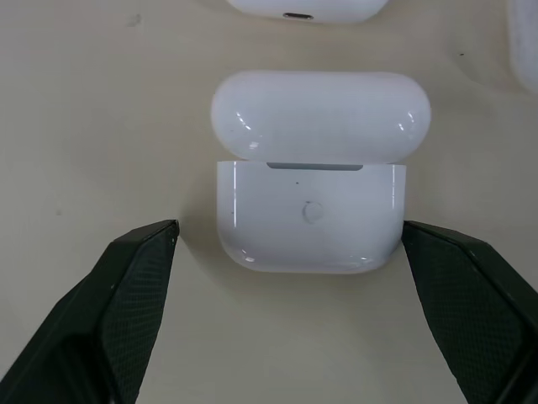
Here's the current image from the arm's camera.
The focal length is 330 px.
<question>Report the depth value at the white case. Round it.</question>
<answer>8 centimetres</answer>
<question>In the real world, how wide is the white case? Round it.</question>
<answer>5 centimetres</answer>
